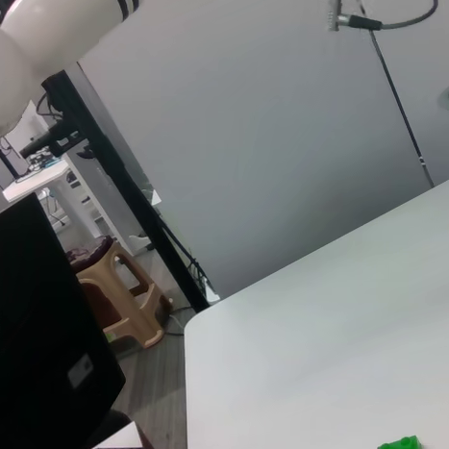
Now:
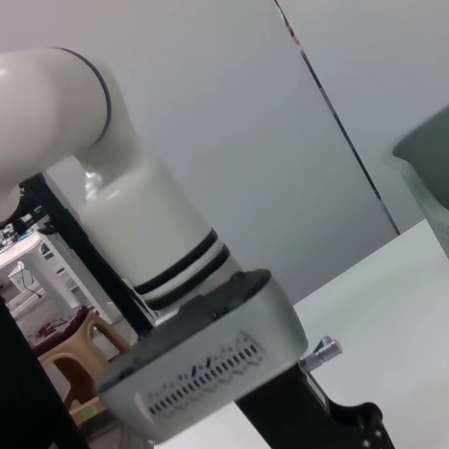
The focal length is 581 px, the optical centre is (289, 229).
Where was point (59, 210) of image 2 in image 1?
[98, 136]
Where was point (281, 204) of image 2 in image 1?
[320, 146]
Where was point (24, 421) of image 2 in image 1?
[61, 331]
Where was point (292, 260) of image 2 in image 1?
[325, 202]
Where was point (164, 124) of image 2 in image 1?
[213, 56]
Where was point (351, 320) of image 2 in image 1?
[382, 262]
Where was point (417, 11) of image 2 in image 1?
out of view
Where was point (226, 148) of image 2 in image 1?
[271, 86]
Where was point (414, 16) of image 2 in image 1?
out of view
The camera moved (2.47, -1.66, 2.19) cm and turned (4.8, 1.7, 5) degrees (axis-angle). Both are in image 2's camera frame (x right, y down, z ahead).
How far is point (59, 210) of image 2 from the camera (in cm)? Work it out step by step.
In image 1: (98, 136)
Lens distortion: small
Corrected for the turn = (98, 136) rotated by (-4.8, -1.7, -5) degrees = (75, 202)
Disparity in x = 75 - 59 = 16 px
Pixels from centre = 75 - 289 = -214 px
Depth = (focal length * move right - pixels from centre * move ahead) / disparity = (581 * 2.47 - (-214) * 2.19) / 16 = (1435.07 - (-468.66)) / 16 = 1903.73 / 16 = 119.0 cm
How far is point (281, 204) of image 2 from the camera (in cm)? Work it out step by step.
In image 1: (320, 146)
Lens distortion: small
Corrected for the turn = (320, 146) rotated by (-4.8, -1.7, -5) degrees = (297, 194)
Disparity in x = 297 - 281 = 16 px
Pixels from centre = 297 - 289 = 8 px
Depth = (focal length * move right - pixels from centre * move ahead) / disparity = (581 * 2.47 - 8 * 2.19) / 16 = (1435.07 - 17.52) / 16 = 1417.55 / 16 = 88.6 cm
